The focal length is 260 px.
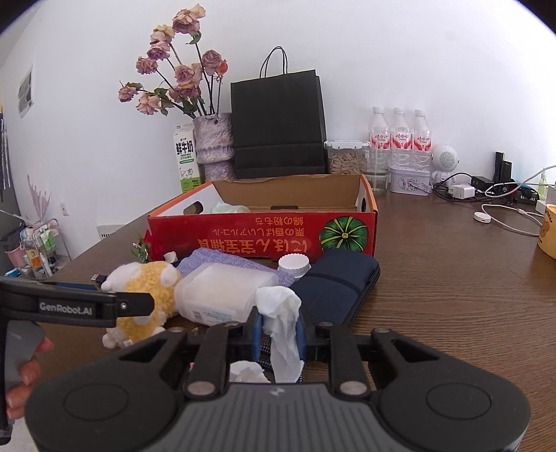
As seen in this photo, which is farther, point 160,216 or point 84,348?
point 160,216

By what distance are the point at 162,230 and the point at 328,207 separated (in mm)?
328

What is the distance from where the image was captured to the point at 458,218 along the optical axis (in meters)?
0.437

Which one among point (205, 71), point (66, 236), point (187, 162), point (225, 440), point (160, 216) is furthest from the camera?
point (66, 236)

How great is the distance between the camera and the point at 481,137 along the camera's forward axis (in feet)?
1.838

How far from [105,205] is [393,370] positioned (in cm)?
143.6

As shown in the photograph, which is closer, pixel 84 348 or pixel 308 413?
pixel 308 413

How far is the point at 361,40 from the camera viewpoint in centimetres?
54.3

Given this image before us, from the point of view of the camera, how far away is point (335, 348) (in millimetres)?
77

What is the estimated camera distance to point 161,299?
9.02 inches

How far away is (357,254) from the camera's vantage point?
28.4 centimetres

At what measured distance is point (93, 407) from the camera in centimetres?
3.9

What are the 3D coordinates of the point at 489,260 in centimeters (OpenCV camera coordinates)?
(31.0, 1.5, 28.8)

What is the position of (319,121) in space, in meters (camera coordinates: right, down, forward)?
(0.105, -0.333, 0.600)

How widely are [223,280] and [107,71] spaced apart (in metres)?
1.248

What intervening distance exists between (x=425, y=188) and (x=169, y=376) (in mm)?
677

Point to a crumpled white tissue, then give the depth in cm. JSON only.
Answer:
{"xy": [280, 306], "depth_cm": 12.5}

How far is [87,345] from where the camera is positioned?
0.219m
